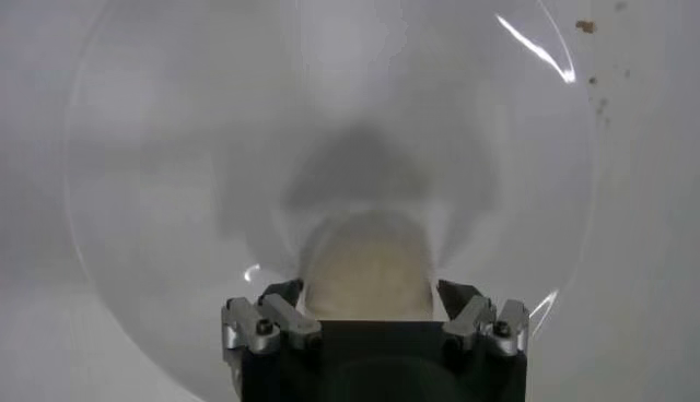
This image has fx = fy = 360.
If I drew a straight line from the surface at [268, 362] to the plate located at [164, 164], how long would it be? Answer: About 14.0 cm
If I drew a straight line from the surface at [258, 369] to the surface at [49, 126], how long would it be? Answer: About 19.9 cm
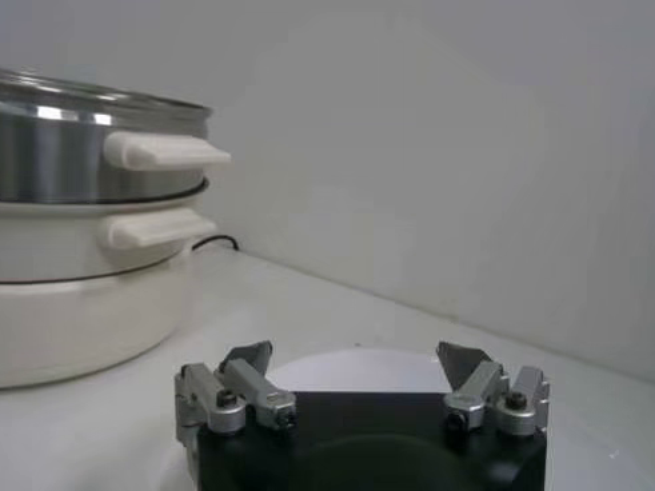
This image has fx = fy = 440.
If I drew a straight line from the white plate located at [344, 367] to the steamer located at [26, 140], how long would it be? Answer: About 29.1 cm
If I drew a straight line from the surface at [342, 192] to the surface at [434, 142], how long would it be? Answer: About 14.4 cm
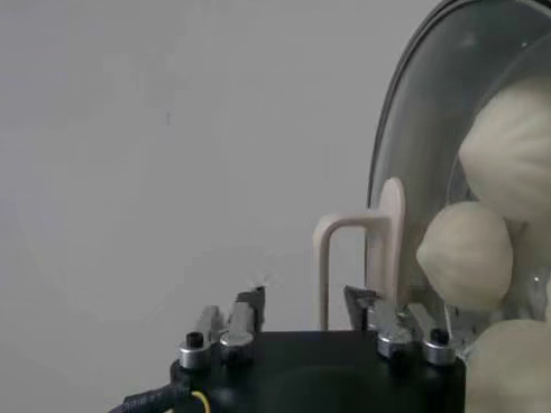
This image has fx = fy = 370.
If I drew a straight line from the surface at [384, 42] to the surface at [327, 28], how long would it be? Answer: About 7.7 cm
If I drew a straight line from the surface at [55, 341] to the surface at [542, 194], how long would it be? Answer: About 61.4 cm
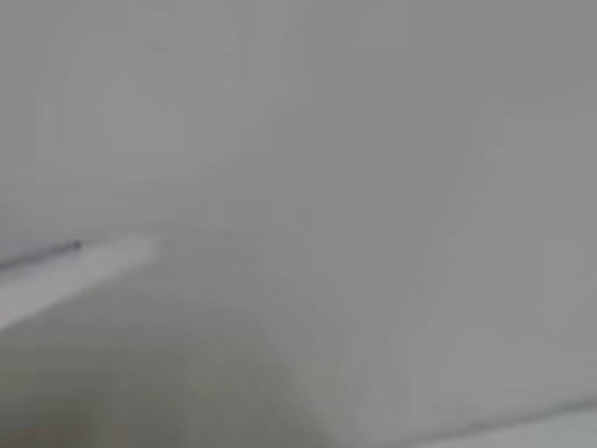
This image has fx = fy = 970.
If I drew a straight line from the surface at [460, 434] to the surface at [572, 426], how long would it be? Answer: About 9.1 cm
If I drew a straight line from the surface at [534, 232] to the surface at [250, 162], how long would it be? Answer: About 21.3 cm
